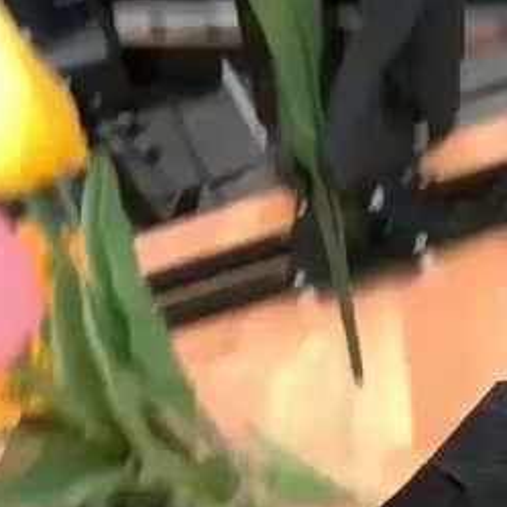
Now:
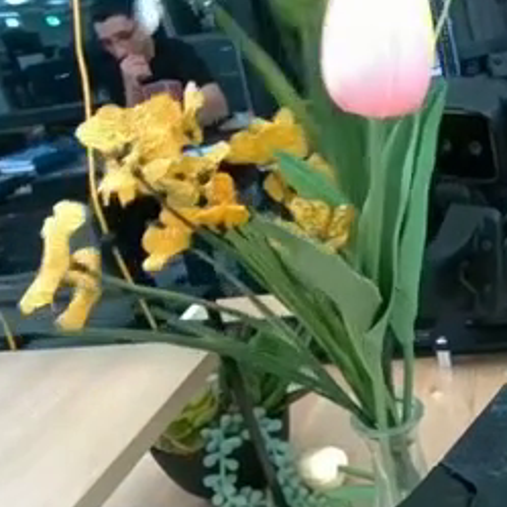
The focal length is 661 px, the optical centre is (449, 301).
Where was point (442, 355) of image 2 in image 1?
[306, 290]
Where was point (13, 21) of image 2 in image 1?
out of view
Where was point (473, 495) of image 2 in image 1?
on the gripper
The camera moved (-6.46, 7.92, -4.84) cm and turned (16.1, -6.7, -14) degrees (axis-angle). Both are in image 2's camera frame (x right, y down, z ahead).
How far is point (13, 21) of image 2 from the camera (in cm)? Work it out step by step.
Same point in image 1: out of view, so can't triangulate
Estimated depth ≈ 296.7 cm
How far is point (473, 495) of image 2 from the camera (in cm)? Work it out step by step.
Same point in image 1: it moves with the camera, so can't triangulate
Estimated depth ≈ 6.7 cm
